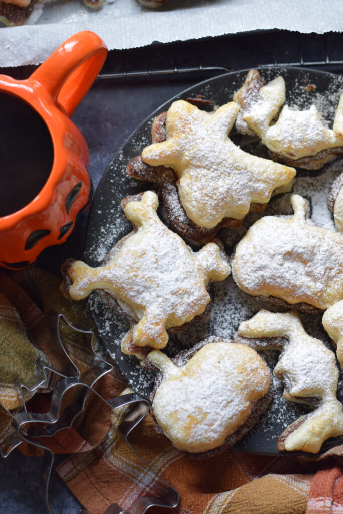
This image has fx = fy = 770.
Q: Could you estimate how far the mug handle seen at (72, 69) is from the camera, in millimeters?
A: 421 millimeters
